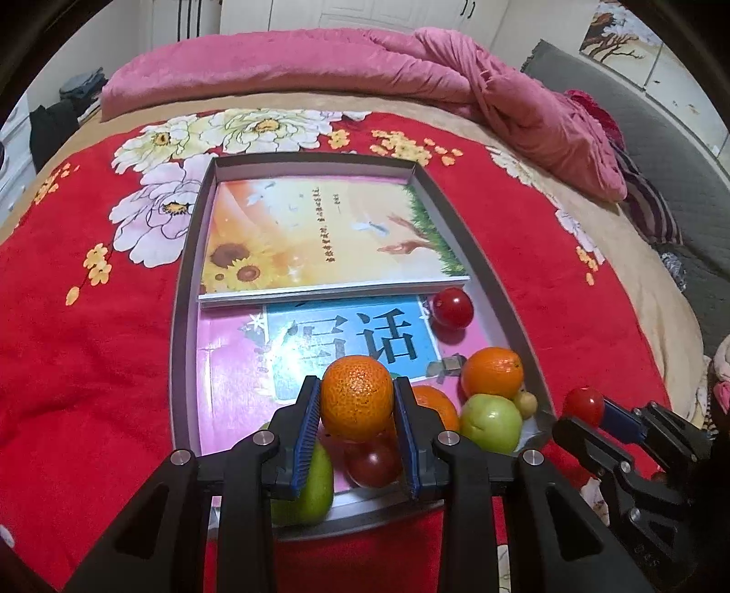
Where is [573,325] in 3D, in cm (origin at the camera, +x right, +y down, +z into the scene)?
(23.2, 1.5, 24.2)

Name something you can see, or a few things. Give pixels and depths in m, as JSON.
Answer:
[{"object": "dark red tomato", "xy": [372, 463], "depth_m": 0.124}, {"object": "green apple", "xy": [491, 422], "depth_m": 0.129}, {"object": "grey tray", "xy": [185, 329], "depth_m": 0.147}, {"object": "small yellowish fruit", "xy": [527, 404], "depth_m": 0.158}, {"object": "green fruit", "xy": [313, 495], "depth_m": 0.103}]

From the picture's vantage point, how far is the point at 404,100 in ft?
1.736

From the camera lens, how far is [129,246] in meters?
0.174

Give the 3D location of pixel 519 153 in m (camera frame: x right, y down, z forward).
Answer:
(0.377, -0.375, 0.506)

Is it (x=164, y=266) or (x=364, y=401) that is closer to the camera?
(x=364, y=401)

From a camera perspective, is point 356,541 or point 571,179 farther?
point 571,179

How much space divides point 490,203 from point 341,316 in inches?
9.99

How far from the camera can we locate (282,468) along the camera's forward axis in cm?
7.1

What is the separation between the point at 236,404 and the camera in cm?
14.7

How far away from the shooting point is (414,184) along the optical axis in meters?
0.290

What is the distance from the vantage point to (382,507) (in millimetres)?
128

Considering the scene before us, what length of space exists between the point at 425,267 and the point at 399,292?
0.031m

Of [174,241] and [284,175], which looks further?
[284,175]

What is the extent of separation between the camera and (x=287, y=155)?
0.248 metres

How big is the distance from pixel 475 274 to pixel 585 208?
1.728 ft

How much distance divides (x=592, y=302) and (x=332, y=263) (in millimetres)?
323

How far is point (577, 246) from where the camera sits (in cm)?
31.4
